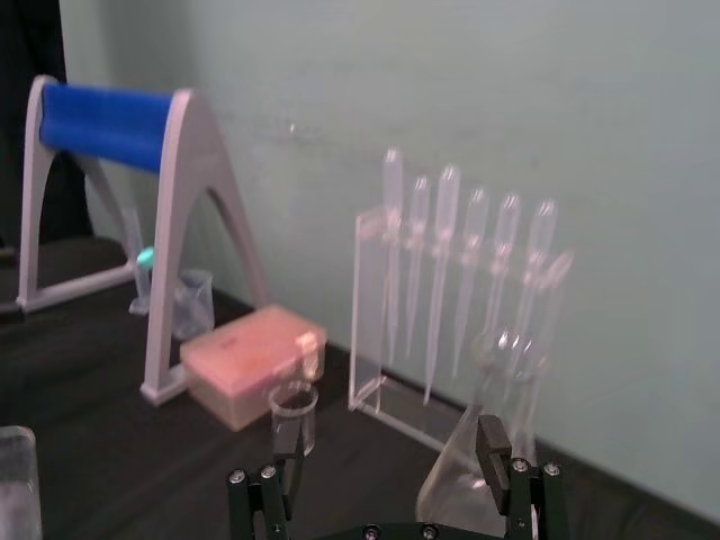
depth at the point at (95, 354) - 49 cm
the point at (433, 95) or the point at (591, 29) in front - the point at (591, 29)
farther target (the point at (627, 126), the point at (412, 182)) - the point at (412, 182)
